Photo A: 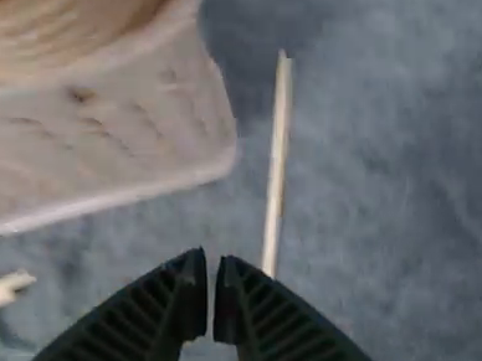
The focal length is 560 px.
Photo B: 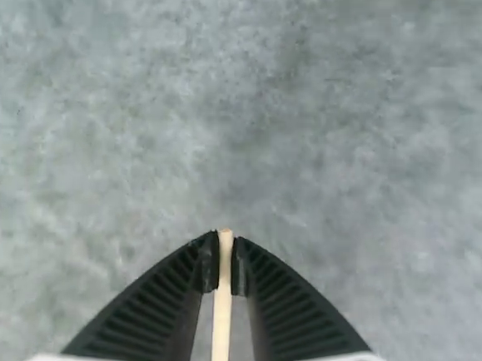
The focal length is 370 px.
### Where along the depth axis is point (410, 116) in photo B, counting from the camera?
It's roughly 5.6 in from the lens.

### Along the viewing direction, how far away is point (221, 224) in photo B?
Maybe 6.0 in.

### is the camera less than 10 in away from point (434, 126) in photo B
yes

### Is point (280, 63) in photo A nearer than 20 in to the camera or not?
yes

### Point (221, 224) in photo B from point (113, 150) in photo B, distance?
It's about 2.0 in.

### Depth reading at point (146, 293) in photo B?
It's about 3.9 in away.

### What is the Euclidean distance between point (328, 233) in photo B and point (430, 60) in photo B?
Around 3.0 in.

